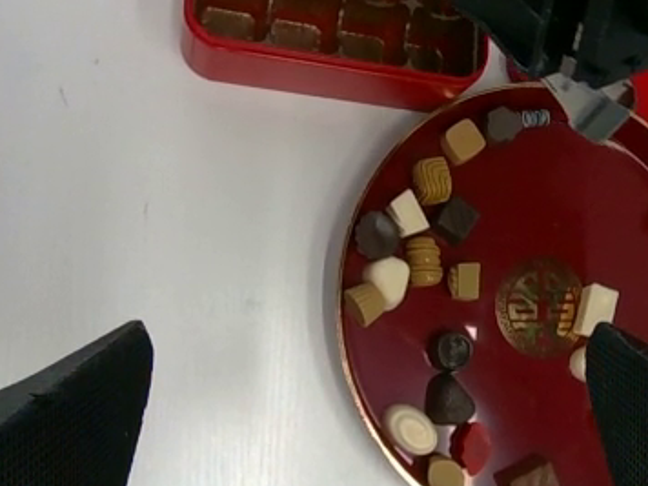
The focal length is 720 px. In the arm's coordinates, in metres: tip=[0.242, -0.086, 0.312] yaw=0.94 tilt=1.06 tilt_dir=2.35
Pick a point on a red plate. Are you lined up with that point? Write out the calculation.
Red plate: pixel (567, 204)
Going straight down, the gripper lands at: (231, 366)
Gap right in the image: about 0.230 m
Gap up in the image: about 0.115 m
Image right, in the arm's axes = (cos(yaw), sin(yaw)) = (cos(0.94), sin(0.94)) = (0.590, 0.808)
Image up, in the arm's axes = (-sin(yaw), cos(yaw)) = (-0.808, 0.590)
Move = gap right * image right + gap up * image up = 0.230 * (0.590, 0.808) + 0.115 * (-0.808, 0.590) = (0.043, 0.254) m
New position = tip + move = (0.242, -0.086) + (0.043, 0.254) = (0.285, 0.168) m
Length of the move = sqrt(0.043^2 + 0.254^2) = 0.258 m
Lined up (within 0.02 m)? 0.258 >= 0.02, so no
